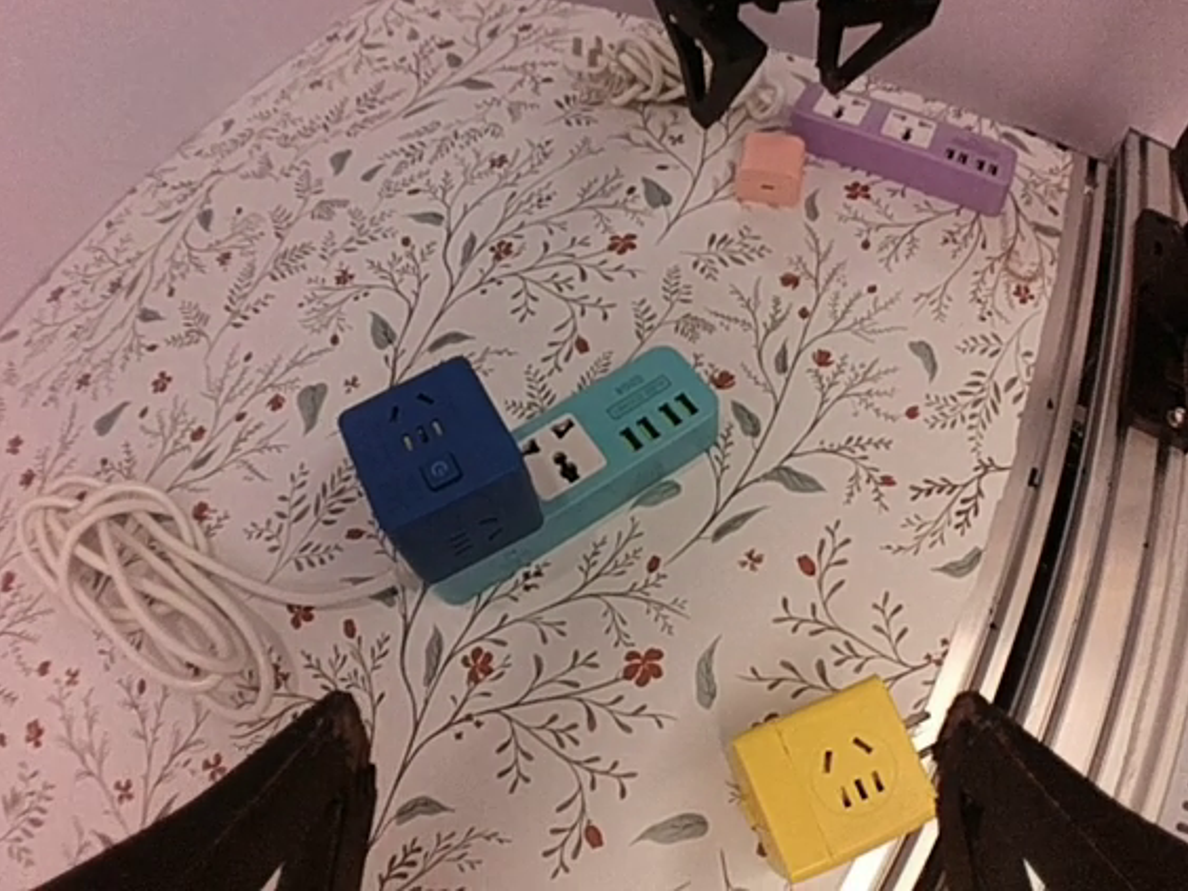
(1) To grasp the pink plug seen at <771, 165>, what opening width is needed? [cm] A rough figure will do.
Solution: 4 cm
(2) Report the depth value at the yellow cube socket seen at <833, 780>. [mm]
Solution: 213 mm
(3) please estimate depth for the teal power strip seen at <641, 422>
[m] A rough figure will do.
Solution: 0.33 m
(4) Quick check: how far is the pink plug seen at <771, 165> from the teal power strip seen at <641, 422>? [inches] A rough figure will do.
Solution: 8 in
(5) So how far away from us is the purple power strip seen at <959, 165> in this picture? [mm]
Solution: 428 mm
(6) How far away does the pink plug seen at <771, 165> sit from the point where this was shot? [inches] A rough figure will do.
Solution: 17 in
